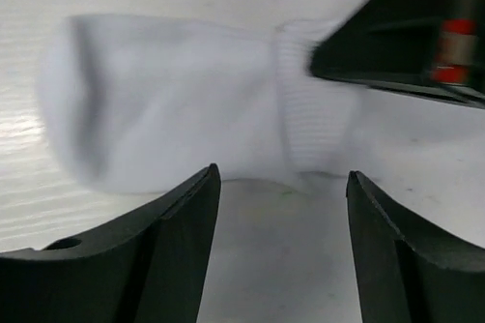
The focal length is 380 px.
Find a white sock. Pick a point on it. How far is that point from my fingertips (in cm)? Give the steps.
Where the fingertips would meet: pixel (283, 178), depth ≈ 14.9 cm
White sock: pixel (150, 101), depth ≈ 18.6 cm
Forward = object depth − fingertip depth = 18.6 − 14.9 = 3.7 cm
Right of the fingertips ≈ -6.7 cm
Down from the fingertips ≈ -3.3 cm
Distance = √(forward² + right² + down²) = √(3.7² + (-6.7)² + (-3.3)²) = 8.3 cm
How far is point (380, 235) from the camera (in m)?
0.091
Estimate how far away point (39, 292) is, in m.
0.049
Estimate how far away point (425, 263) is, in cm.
6.2
